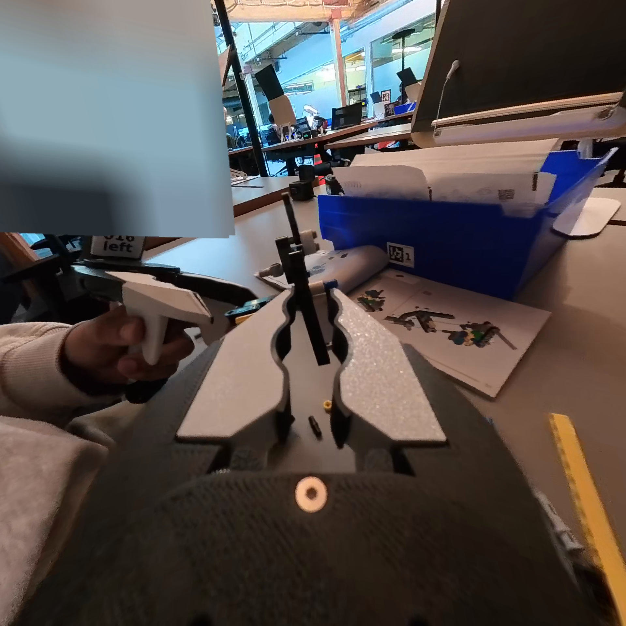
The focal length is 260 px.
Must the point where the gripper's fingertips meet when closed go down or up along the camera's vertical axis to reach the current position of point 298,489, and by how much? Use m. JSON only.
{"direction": "down", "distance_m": 0.049}

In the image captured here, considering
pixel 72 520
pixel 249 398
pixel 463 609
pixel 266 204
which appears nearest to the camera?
pixel 463 609

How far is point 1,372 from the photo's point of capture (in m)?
0.221

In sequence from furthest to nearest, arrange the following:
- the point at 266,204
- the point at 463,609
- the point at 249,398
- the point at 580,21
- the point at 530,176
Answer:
the point at 266,204 → the point at 580,21 → the point at 530,176 → the point at 249,398 → the point at 463,609

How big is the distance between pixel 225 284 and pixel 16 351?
195 millimetres

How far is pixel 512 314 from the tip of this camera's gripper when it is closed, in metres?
0.219

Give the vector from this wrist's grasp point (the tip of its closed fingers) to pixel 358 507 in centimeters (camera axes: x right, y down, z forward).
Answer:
(0.8, 5.0, -10.4)

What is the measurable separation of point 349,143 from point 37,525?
2.365m

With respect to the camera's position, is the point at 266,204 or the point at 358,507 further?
the point at 266,204

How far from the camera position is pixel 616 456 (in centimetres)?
15.2

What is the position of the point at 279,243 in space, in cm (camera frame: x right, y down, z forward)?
(-2.1, -4.3, 16.4)

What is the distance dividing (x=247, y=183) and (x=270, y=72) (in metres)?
1.871

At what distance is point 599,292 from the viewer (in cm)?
26.0

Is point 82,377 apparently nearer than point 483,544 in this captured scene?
No

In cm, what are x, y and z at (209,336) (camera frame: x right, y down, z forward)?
(-8.9, 2.0, 22.5)

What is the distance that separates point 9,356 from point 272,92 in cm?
304.7

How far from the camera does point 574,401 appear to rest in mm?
182

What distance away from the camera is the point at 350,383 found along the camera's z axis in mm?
78

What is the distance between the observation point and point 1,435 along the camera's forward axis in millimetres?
168

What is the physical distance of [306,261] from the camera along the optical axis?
44.9cm

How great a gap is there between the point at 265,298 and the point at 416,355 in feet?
0.368

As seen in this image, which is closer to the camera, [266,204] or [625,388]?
[625,388]

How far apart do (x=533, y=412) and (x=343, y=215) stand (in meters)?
0.307

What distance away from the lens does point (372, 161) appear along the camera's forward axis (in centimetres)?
33.7

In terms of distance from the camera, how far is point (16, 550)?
132 mm

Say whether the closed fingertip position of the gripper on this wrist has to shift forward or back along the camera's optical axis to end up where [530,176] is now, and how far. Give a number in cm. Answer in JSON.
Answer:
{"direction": "forward", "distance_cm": 4.8}

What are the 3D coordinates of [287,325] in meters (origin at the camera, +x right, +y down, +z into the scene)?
(-0.010, 0.005, 0.104)
